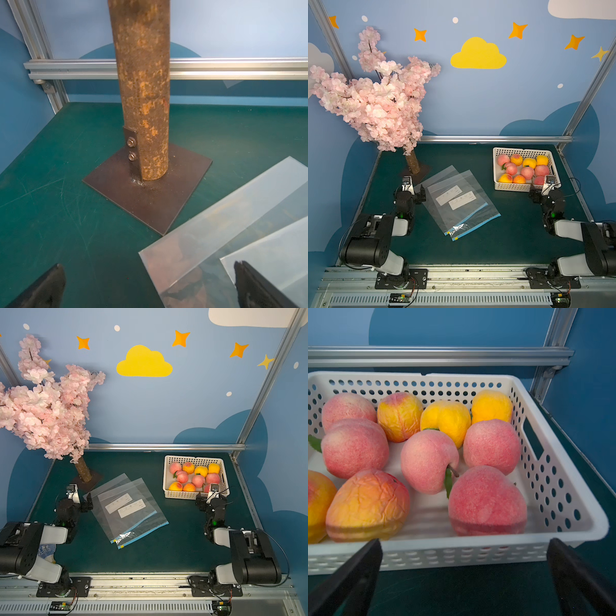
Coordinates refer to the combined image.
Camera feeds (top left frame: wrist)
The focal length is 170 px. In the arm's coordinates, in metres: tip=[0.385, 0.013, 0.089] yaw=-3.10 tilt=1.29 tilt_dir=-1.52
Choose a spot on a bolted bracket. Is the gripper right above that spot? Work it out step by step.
Bolted bracket: at (132, 149)
Spot straight below the gripper: (154, 299)
Error right in the picture ≈ -0.022 m
Error up in the picture ≈ 0.124 m
Picture right, in the arm's axes = (cos(yaw), sin(yaw)) = (cos(-3.10), sin(-3.10)) = (-0.999, -0.042)
Picture up, in the arm's axes = (-sin(yaw), cos(yaw)) = (0.042, -0.999)
Move = error right × picture right + error up × picture up = -0.022 × (-0.999, -0.042) + 0.124 × (0.042, -0.999) = (0.027, -0.123) m
Goal = tip + move = (0.385, 0.013) + (0.027, -0.123) = (0.412, -0.110) m
Distance to move = √(0.027² + (-0.123)²) = 0.126 m
Lined up (within 0.02 m)? 0.126 ≥ 0.02, so no
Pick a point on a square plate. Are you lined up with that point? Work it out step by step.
Square plate: at (147, 203)
Spot straight below the gripper: (154, 299)
Error right in the picture ≈ -0.007 m
Error up in the picture ≈ 0.091 m
Picture right, in the arm's axes = (cos(yaw), sin(yaw)) = (cos(-3.10), sin(-3.10)) = (-0.999, -0.042)
Picture up, in the arm's axes = (-sin(yaw), cos(yaw)) = (0.042, -0.999)
Move = error right × picture right + error up × picture up = -0.007 × (-0.999, -0.042) + 0.091 × (0.042, -0.999) = (0.011, -0.091) m
Goal = tip + move = (0.385, 0.013) + (0.011, -0.091) = (0.396, -0.078) m
Distance to move = √(0.011² + (-0.091)²) = 0.092 m
Lined up (within 0.02 m)? 0.092 ≥ 0.02, so no
